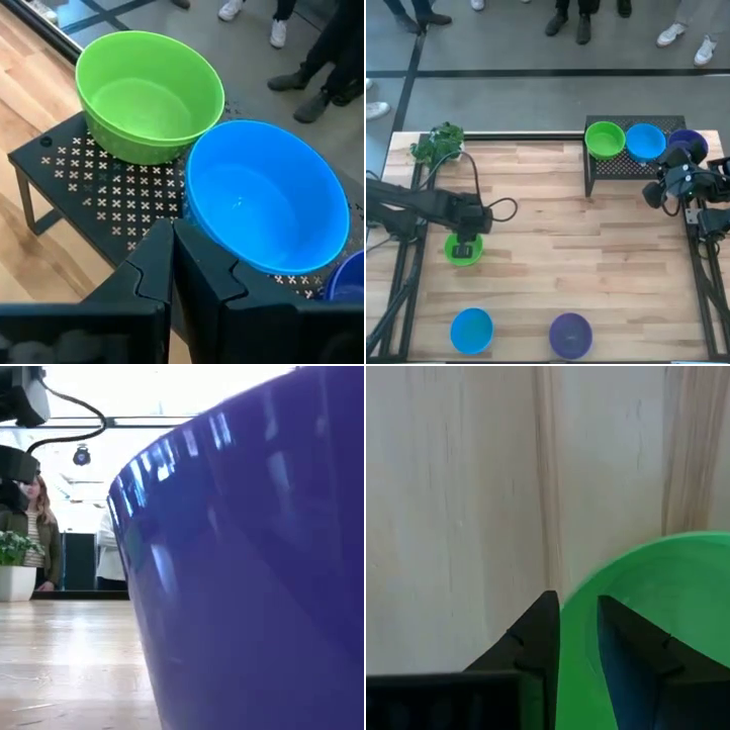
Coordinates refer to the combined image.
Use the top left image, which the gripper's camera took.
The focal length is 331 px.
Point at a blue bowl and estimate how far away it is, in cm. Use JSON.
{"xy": [266, 197], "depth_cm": 27.4}
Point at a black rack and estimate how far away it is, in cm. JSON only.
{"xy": [120, 192], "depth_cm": 26.0}
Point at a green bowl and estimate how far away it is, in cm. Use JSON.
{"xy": [150, 96], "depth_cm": 30.9}
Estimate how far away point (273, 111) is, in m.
1.889
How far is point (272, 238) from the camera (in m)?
0.259
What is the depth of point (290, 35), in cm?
235.2
